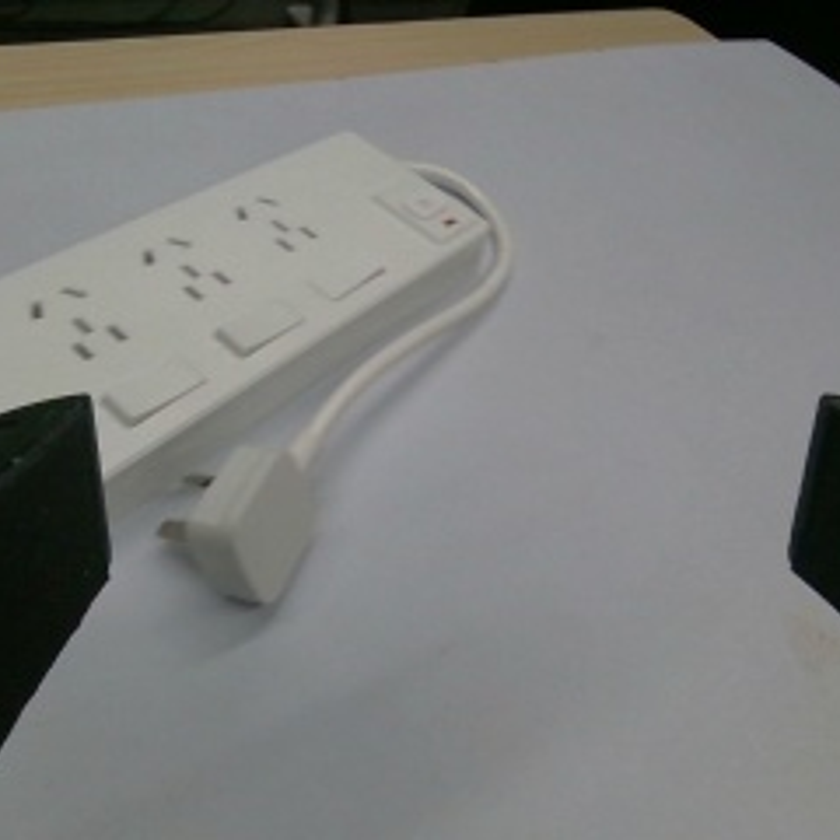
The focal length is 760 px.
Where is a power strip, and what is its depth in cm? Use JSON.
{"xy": [201, 309], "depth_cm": 25.7}
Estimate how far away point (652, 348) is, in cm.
33.1
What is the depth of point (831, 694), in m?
0.242
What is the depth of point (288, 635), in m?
0.218
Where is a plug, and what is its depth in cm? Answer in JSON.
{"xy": [243, 533], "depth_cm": 19.9}
